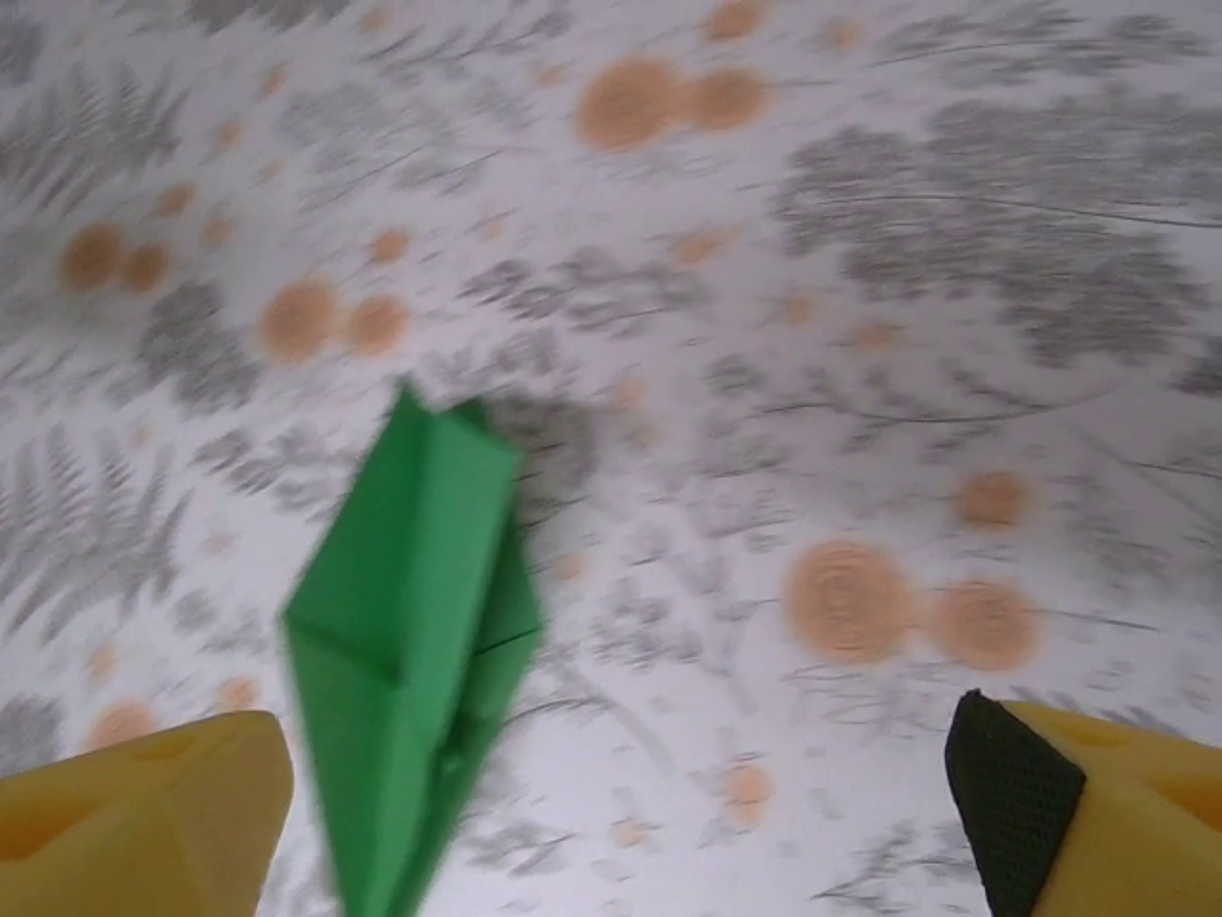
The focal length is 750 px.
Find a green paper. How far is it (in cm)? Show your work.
Position in the image: (413, 610)
Edges: (324, 819), (495, 439)
Apparent span = √((495 - 324)² + (819 - 439)²) = 417 px
Actual span ≈ 13.3 cm
Distance from the camera = focal length × actual span / apparent span = 750 × 13.3 / 417 = 23.9 cm
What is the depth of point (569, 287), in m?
0.298
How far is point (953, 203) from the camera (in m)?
0.262
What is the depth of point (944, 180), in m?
0.265
